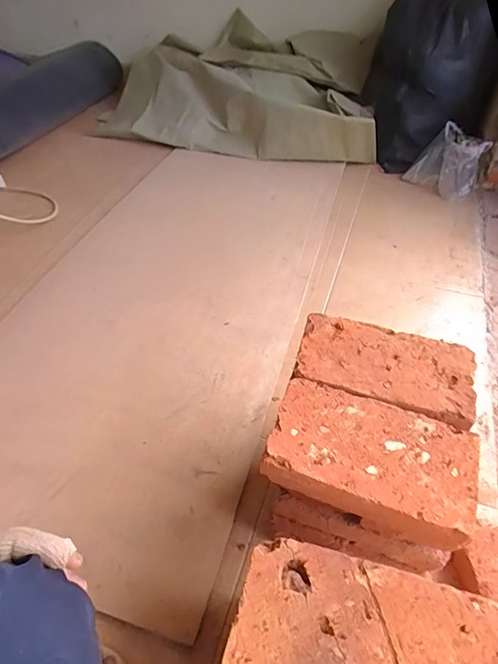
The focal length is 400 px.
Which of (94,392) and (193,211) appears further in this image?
(193,211)

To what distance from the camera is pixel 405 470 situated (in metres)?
0.367

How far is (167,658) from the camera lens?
462 millimetres

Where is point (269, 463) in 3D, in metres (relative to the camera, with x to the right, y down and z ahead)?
(0.019, 0.125, 0.378)

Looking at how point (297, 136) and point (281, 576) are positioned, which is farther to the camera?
point (297, 136)

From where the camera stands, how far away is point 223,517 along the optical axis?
1.866ft

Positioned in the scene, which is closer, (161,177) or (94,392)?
(94,392)

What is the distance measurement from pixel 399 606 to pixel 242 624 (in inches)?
4.51

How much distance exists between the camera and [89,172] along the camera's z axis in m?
1.289

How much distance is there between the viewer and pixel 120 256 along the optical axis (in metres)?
0.963

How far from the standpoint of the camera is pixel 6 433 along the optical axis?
67.3 centimetres

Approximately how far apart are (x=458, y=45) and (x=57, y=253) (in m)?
1.156

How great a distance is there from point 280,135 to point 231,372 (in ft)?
2.948

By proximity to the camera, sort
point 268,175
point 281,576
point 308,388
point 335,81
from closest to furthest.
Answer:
point 281,576
point 308,388
point 268,175
point 335,81

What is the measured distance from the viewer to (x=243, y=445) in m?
0.644

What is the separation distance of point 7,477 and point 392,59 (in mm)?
1382

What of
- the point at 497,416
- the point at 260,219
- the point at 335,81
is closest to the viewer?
the point at 497,416

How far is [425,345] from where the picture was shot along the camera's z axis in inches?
17.93

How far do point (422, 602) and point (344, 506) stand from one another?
10.1 centimetres

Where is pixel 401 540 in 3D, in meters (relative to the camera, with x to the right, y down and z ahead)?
(0.159, 0.217, 0.414)

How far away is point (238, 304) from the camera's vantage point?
879 mm

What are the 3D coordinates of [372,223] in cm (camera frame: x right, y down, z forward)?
(32.5, -28.5, 107.0)

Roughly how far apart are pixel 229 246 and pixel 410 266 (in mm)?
438
